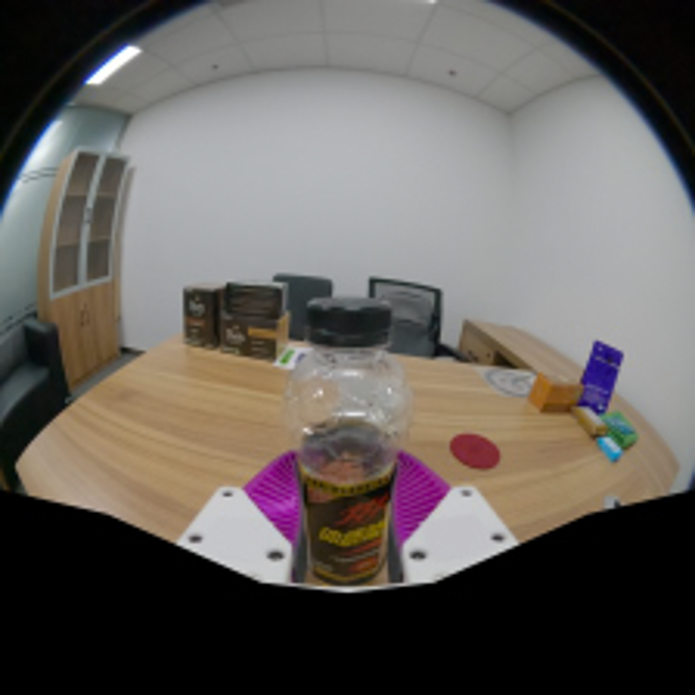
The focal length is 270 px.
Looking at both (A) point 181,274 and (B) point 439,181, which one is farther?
(A) point 181,274

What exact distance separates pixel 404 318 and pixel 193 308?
1007 mm

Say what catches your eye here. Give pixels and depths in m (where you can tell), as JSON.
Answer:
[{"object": "cabinet", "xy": [88, 265]}, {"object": "wooden table", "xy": [187, 420], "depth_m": 0.349}, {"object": "purple box", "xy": [600, 380]}, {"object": "clear plastic bottle", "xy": [345, 435]}]

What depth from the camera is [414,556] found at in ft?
0.195

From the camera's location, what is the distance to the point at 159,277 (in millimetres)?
1738

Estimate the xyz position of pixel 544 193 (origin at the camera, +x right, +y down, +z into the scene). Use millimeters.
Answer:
(1248, -972, 1156)

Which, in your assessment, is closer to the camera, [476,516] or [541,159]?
[476,516]

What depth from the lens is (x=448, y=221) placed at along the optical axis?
162.7cm

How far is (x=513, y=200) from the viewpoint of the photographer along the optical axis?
5.013 ft

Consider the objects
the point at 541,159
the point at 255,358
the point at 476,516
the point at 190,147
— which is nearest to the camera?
the point at 476,516

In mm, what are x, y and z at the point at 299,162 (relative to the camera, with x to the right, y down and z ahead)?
(-335, -1231, 1495)

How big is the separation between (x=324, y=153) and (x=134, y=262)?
5.835 ft

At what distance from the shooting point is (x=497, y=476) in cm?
31.9

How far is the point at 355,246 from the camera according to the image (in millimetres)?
1697

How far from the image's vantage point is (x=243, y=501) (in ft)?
0.279

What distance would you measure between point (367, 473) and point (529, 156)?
219.7 centimetres

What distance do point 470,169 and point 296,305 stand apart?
156.2 centimetres

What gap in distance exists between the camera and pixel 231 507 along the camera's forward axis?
0.261ft
